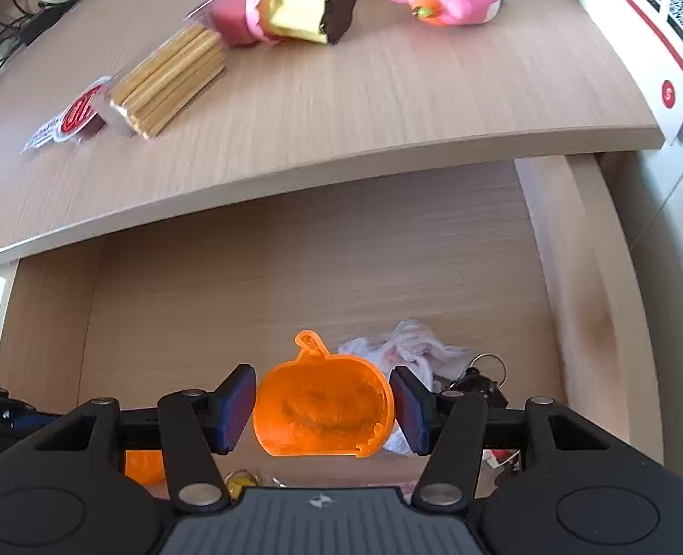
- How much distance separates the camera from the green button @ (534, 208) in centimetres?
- Can't see any green button.
- does the orange pumpkin shell @ (323, 415) sit closer to the lens than pixel (343, 102) does
Yes or no?
- Yes.
- From where this photo was taken, how far away is pixel (344, 54) in centimetres?
- About 19.6 cm.
- How far does pixel (294, 435) lie from the point of view of this shot in centimetres?
- About 12.3 cm.
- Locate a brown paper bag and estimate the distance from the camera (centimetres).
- Not visible.
